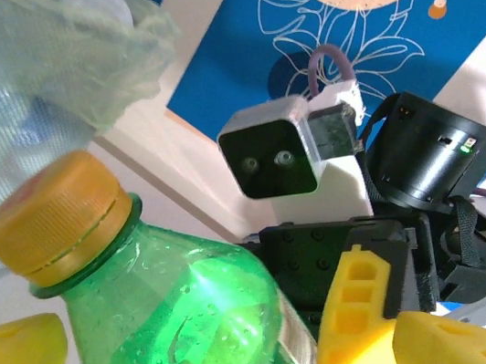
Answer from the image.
Query: Which side of the image should the yellow cap at (x=62, y=217) move toward to become horizontally centred?
A. left
B. right
Result: B
Query: The bottle at (x=186, y=330) needs to end up where the yellow cap at (x=62, y=217) is; how far left/right, up/down and forward/back should it go by the camera's axes?
A. right by 23 mm, down by 27 mm and back by 14 mm
B. right by 23 mm, up by 27 mm and back by 14 mm
C. left by 23 mm, up by 27 mm and back by 14 mm
D. left by 23 mm, down by 27 mm and back by 14 mm
Result: C
Query: Is the 10 mm finger gap wide enough to fit the yellow cap at (x=62, y=217)?
A. Yes
B. No
Result: B
